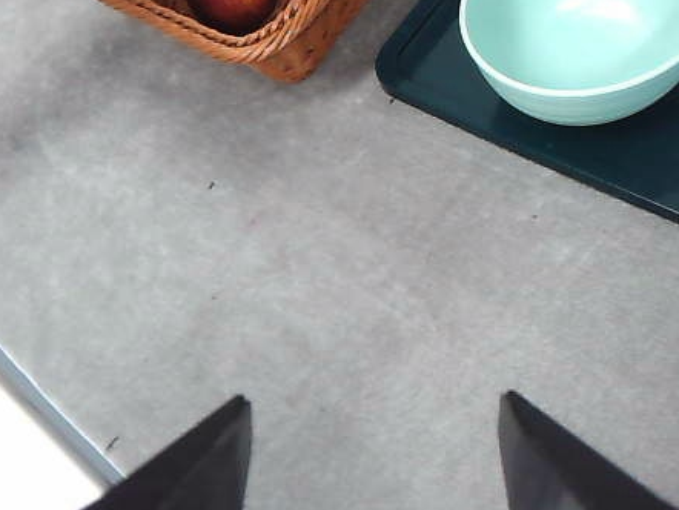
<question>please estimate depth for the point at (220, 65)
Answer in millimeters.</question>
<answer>477 millimeters.</answer>
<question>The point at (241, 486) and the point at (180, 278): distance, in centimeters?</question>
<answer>30.1 centimeters.</answer>
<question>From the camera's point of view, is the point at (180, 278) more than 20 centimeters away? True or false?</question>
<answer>True.</answer>
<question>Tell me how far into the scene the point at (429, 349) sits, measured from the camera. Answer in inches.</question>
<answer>13.2 inches.</answer>
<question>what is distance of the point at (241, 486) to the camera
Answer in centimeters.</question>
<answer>11.5 centimeters.</answer>
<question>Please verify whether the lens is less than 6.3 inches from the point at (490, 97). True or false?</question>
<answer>False.</answer>
